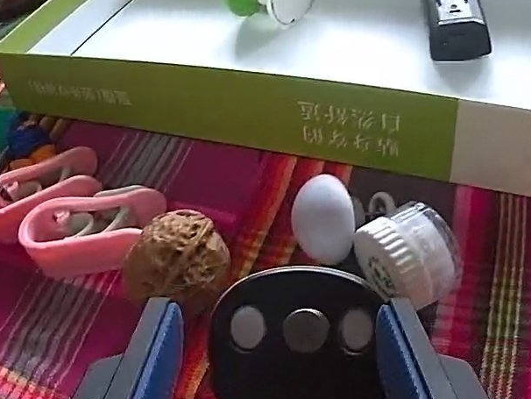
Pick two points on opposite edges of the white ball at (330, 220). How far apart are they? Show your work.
Actual size ≈ 1.9 cm
Edge pixels: (290, 220), (356, 220)
Size in pixels = 356 − 290 = 66 px
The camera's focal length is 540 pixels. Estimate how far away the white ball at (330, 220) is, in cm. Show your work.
Distance = focal length × actual size ÷ size in pixels = 540 × 1.9 ÷ 66 = 15.5 cm
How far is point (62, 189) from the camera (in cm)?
17.8
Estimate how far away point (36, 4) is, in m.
0.338
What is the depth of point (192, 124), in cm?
20.0
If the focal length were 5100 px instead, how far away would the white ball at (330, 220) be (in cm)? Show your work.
Distance = focal length × actual size ÷ size in pixels = 5100 × 1.9 ÷ 66 = 146.8 cm
